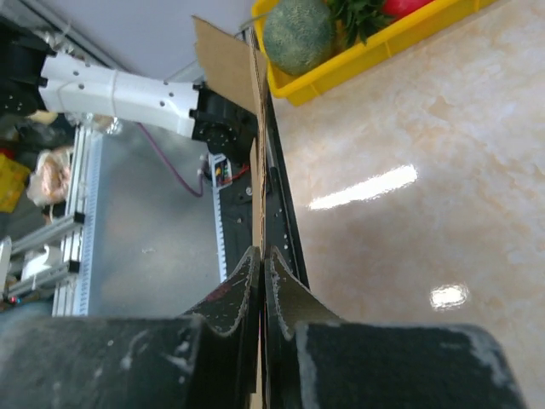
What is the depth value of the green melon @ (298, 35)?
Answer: 49.5 centimetres
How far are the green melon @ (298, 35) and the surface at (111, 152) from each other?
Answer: 56.9 centimetres
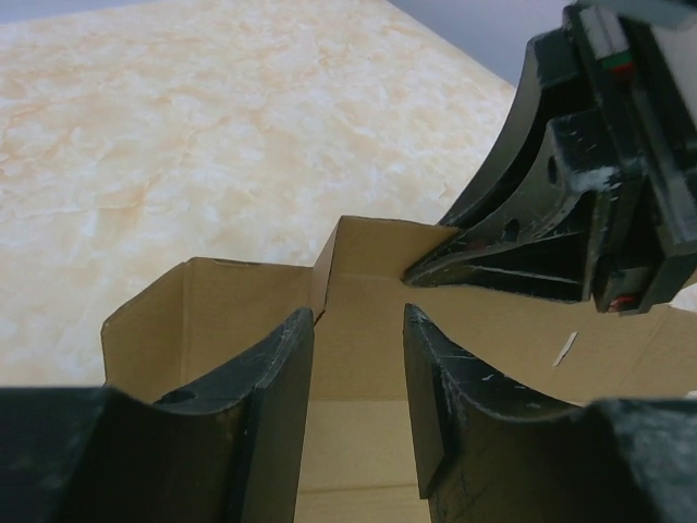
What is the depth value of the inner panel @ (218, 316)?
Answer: 20.1 centimetres
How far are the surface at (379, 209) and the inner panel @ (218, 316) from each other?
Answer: 22.0 centimetres
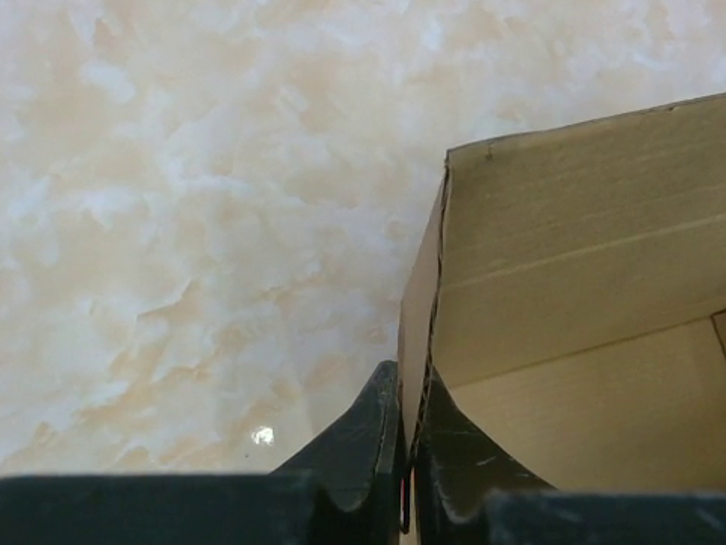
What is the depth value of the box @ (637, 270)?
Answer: 16.8 centimetres
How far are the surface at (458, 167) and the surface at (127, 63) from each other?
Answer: 22.8 centimetres
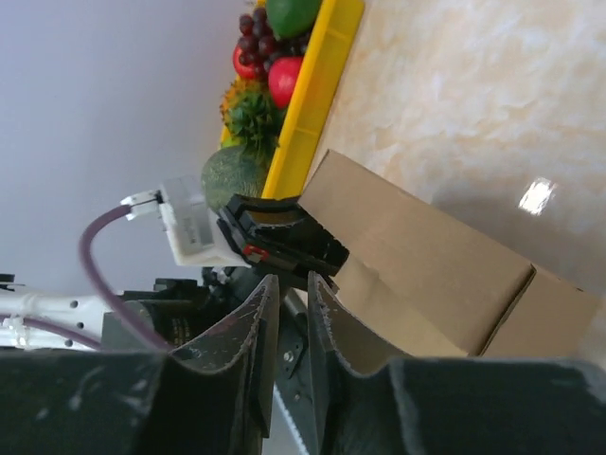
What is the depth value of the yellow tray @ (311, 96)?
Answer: 47.9 centimetres
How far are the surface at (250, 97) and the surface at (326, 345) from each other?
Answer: 50.7 centimetres
